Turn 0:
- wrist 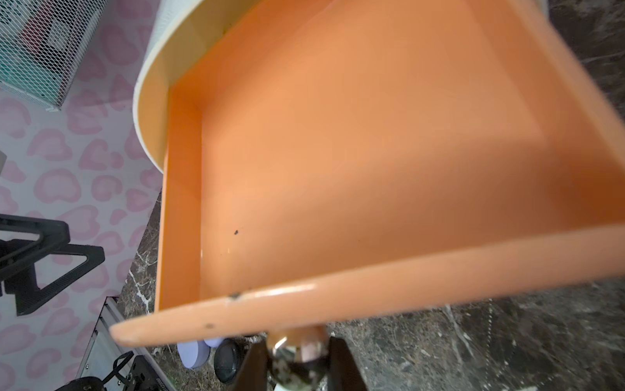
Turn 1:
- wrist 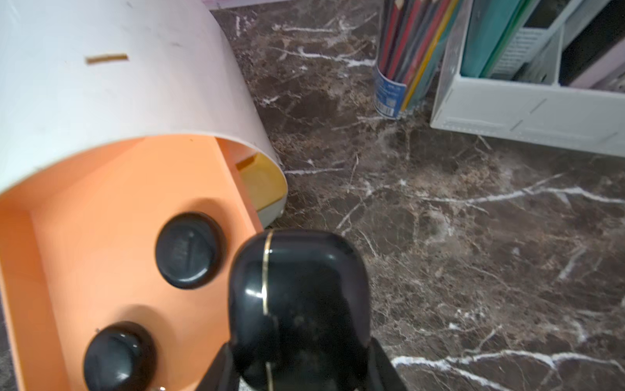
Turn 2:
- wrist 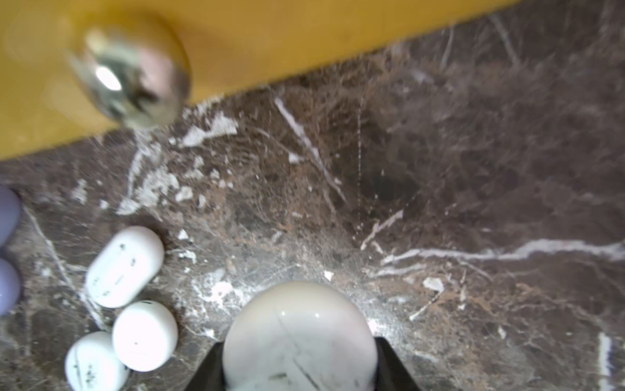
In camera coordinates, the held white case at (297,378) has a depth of 69 mm.
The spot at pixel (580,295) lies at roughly 184 mm from the camera.
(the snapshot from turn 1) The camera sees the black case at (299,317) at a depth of 72 mm.
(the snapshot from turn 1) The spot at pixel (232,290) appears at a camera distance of 76 mm.
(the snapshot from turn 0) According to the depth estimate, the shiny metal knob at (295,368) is 74 mm from the camera.
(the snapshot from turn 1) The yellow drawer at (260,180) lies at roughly 220 mm from the camera.
